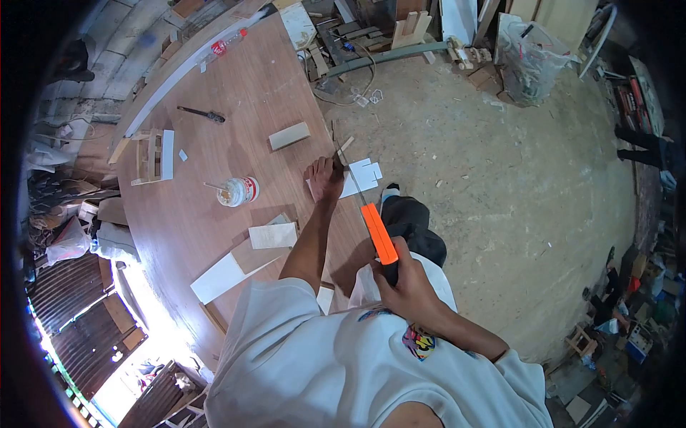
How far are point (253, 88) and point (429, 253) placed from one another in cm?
72.5

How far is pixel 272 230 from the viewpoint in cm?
59.7

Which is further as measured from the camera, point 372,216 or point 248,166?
point 248,166

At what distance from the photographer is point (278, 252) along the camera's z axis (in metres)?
0.630

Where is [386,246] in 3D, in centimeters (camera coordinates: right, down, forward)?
(4.0, 3.2, 28.2)

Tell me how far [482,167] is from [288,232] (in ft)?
4.335

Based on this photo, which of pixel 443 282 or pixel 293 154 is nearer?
pixel 443 282

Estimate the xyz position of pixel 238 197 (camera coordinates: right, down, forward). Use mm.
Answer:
(-311, -63, 527)

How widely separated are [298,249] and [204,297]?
2.250 ft

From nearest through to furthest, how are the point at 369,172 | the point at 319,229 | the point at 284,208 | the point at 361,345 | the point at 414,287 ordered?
the point at 361,345 → the point at 414,287 → the point at 319,229 → the point at 369,172 → the point at 284,208

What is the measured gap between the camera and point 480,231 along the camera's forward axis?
137.9 cm

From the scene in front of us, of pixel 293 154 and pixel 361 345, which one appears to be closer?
pixel 361 345

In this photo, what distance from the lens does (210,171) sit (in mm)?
634

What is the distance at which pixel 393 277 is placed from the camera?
11.41 inches

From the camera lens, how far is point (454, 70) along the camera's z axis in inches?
44.28

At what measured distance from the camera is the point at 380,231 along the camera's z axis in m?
0.302

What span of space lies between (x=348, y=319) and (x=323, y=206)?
12.07 inches

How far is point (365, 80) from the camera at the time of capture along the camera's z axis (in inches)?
47.18

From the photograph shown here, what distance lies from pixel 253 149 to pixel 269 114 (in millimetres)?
118

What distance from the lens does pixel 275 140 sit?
0.578m

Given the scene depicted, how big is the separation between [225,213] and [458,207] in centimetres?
132.2

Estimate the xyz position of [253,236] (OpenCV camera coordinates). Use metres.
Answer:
(-0.303, 0.045, 0.609)

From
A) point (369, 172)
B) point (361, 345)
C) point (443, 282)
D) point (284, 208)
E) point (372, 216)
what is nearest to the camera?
point (361, 345)
